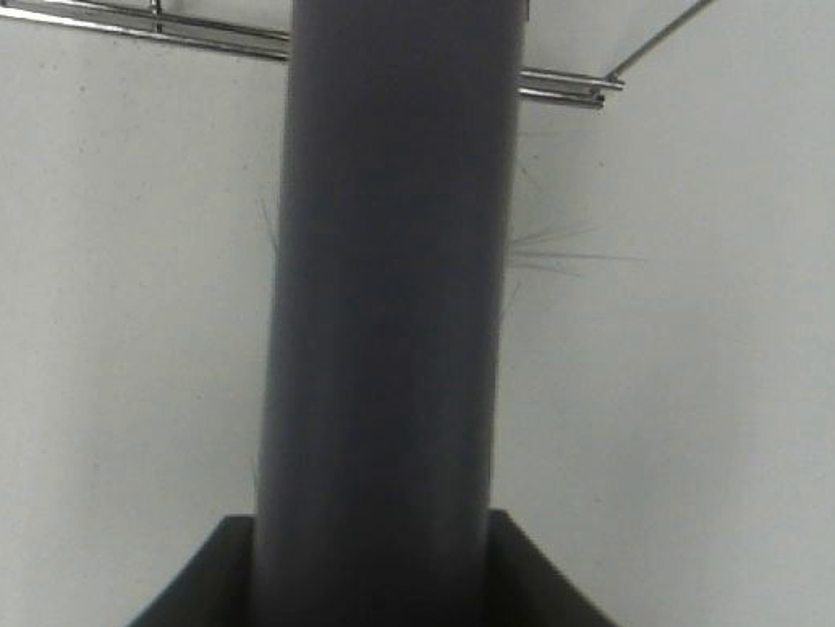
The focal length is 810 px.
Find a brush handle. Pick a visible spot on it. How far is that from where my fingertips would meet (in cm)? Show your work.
Where the fingertips would meet: pixel (360, 570), depth ≈ 12.0 cm
Brush handle: pixel (392, 324), depth ≈ 9.3 cm
Ahead = object depth - fingertip depth = 9.3 - 12.0 = -2.7 cm
Right of the fingertips ≈ 0.4 cm
Down from the fingertips ≈ -3.5 cm
Total distance = √(ahead² + right² + down²) = √((-2.7)² + 0.4² + (-3.5)²) = 4.4 cm
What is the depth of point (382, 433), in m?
0.09
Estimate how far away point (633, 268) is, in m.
0.22
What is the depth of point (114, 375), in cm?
19.9
